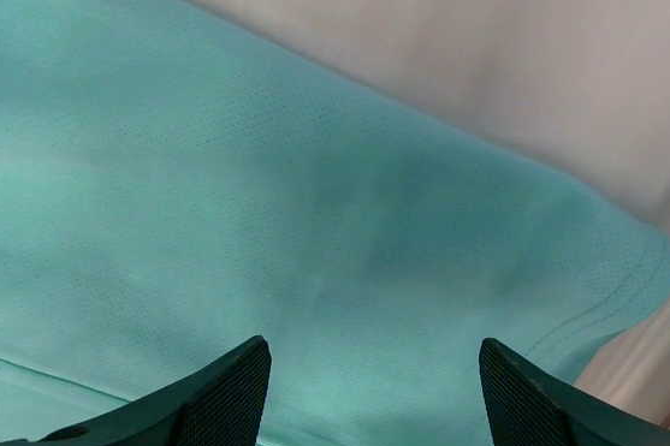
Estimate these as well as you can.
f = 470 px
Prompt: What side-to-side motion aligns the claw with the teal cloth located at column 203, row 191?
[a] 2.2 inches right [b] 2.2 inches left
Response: [b]

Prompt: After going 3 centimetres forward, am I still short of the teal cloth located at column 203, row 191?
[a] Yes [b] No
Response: [a]

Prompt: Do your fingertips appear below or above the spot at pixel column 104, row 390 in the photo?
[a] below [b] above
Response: [b]

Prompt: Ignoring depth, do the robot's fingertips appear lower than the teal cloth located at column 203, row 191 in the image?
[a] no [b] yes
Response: [b]

